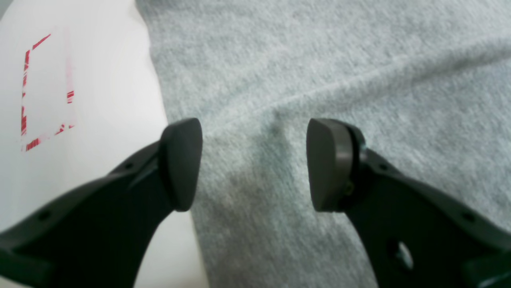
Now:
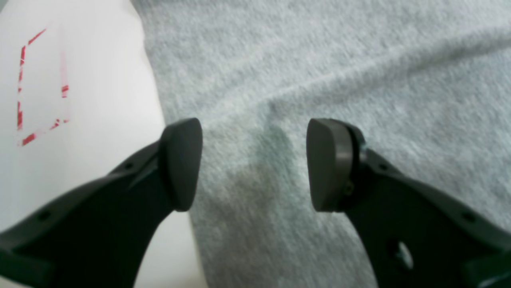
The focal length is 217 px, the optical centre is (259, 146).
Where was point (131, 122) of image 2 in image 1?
[136, 128]
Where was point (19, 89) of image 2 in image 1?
[23, 94]
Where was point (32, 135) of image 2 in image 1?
[37, 140]
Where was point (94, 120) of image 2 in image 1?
[99, 125]
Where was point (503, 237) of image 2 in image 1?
on the gripper
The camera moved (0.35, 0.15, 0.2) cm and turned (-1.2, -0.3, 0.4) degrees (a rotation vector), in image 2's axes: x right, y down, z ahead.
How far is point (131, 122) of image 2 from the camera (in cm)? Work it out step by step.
Match in image 1: (136, 128)
Lens distortion: small
Corrected for the turn = (136, 128) rotated by (1.2, 0.3, -0.4) degrees = (137, 124)
Disparity in x = 137 - 131 = 6 px, too small to triangulate
Depth: about 18.0 cm
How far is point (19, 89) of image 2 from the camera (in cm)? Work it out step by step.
Match in image 1: (23, 94)
Lens distortion: too large to triangulate
Depth: about 23.6 cm
